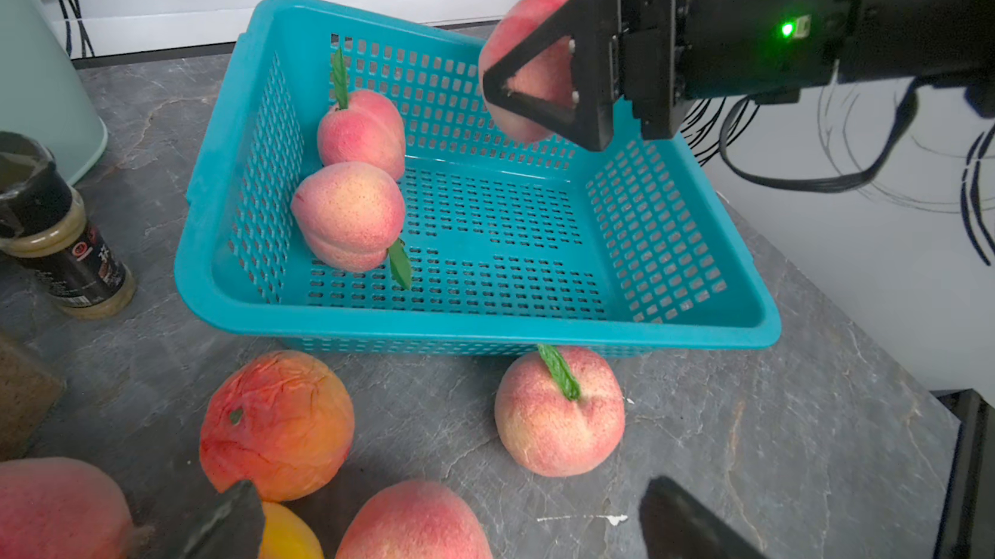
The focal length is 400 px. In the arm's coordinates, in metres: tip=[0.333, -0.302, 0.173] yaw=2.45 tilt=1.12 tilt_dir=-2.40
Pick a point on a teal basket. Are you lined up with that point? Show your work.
Teal basket: pixel (476, 334)
Where the gripper would land if it went straight down: (385, 535)
Gap right in the picture ≈ 0.030 m
Gap up in the picture ≈ 0.075 m
Picture right, in the arm's axes = (cos(yaw), sin(yaw)) = (cos(2.45), sin(2.45)) = (-0.770, 0.638)
Picture up, in the arm's axes = (-sin(yaw), cos(yaw)) = (-0.638, -0.770)
Move = gap right · picture right + gap up · picture up = 0.030 · (-0.770, 0.638) + 0.075 · (-0.638, -0.770) = (-0.071, -0.039) m
Target = tip + move = (0.333, -0.302) + (-0.071, -0.039) = (0.262, -0.341) m
Length of the move = √((-0.071)² + (-0.039)²) = 0.081 m
Lined up (within 0.02 m)? 0.081 ≥ 0.02, so no
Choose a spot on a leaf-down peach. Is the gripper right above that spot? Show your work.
Leaf-down peach: pixel (349, 213)
Where the gripper would land if it went straight down: (385, 535)
Gap right in the picture ≈ -0.040 m
Gap up in the picture ≈ 0.163 m
Picture right, in the arm's axes = (cos(yaw), sin(yaw)) = (cos(2.45), sin(2.45)) = (-0.770, 0.638)
Picture up, in the arm's axes = (-sin(yaw), cos(yaw)) = (-0.638, -0.770)
Move = gap right · picture right + gap up · picture up = -0.040 · (-0.770, 0.638) + 0.163 · (-0.638, -0.770) = (-0.073, -0.151) m
Target = tip + move = (0.333, -0.302) + (-0.073, -0.151) = (0.260, -0.453) m
Length of the move = √((-0.073)² + (-0.151)²) = 0.168 m
Lined up (within 0.02 m)? 0.168 ≥ 0.02, so no
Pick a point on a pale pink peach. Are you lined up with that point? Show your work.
Pale pink peach: pixel (417, 552)
Where the gripper would land if it went straight down: (385, 535)
Gap right in the picture ≈ 0.014 m
Gap up in the picture ≈ -0.006 m
Picture right, in the arm's axes = (cos(yaw), sin(yaw)) = (cos(2.45), sin(2.45)) = (-0.770, 0.638)
Picture up, in the arm's axes = (-sin(yaw), cos(yaw)) = (-0.638, -0.770)
Move = gap right · picture right + gap up · picture up = 0.014 · (-0.770, 0.638) + (-0.006) · (-0.638, -0.770) = (-0.007, 0.014) m
Target = tip + move = (0.333, -0.302) + (-0.007, 0.014) = (0.326, -0.288) m
Length of the move = √((-0.007)² + 0.014²) = 0.016 m
Lined up (within 0.02 m)? 0.016 < 0.02, so yes
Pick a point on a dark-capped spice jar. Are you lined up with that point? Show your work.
Dark-capped spice jar: pixel (37, 223)
Where the gripper would land if it went straight down: (385, 535)
Gap right in the picture ≈ -0.175 m
Gap up in the picture ≈ 0.110 m
Picture right, in the arm's axes = (cos(yaw), sin(yaw)) = (cos(2.45), sin(2.45)) = (-0.770, 0.638)
Picture up, in the arm's axes = (-sin(yaw), cos(yaw)) = (-0.638, -0.770)
Move = gap right · picture right + gap up · picture up = -0.175 · (-0.770, 0.638) + 0.110 · (-0.638, -0.770) = (0.065, -0.196) m
Target = tip + move = (0.333, -0.302) + (0.065, -0.196) = (0.398, -0.498) m
Length of the move = √(0.065² + (-0.196)²) = 0.206 m
Lined up (within 0.02 m)? 0.206 ≥ 0.02, so no
